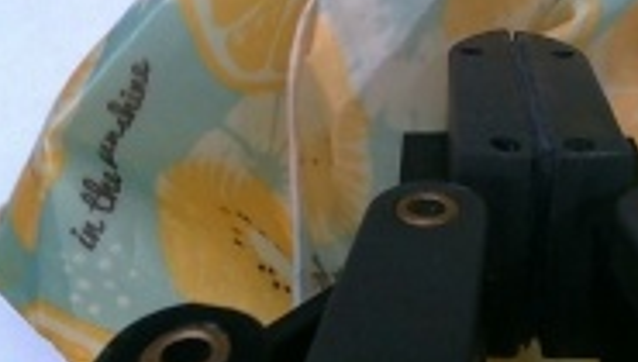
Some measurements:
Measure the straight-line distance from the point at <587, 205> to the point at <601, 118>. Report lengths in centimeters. Around 1.1 cm
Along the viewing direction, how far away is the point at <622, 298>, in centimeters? Around 7.2 cm
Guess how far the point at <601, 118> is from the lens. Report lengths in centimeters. Around 8.0 cm
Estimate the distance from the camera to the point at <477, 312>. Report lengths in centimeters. Around 6.0 cm
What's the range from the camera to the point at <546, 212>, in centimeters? Around 7.8 cm
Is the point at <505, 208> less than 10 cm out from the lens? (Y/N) Y
